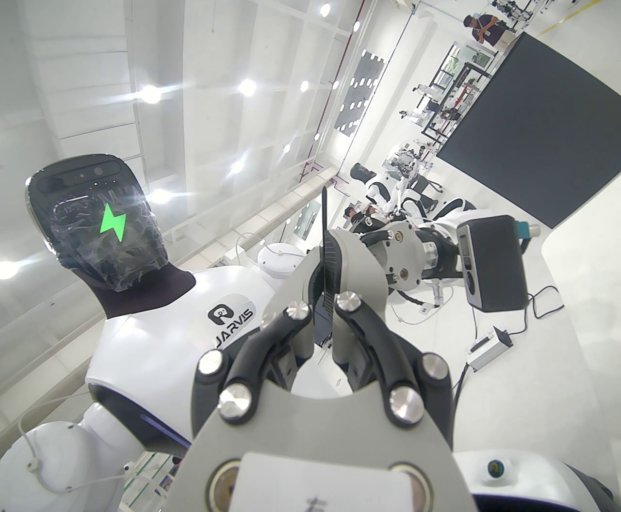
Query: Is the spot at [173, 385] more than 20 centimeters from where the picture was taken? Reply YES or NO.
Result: YES.
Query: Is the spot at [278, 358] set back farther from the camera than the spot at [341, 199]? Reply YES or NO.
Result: NO.
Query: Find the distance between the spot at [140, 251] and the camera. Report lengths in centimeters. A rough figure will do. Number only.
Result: 37
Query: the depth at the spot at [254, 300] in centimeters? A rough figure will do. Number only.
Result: 40
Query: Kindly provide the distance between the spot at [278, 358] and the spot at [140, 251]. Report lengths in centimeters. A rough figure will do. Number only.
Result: 41
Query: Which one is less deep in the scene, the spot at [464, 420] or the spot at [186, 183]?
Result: spot at [464, 420]
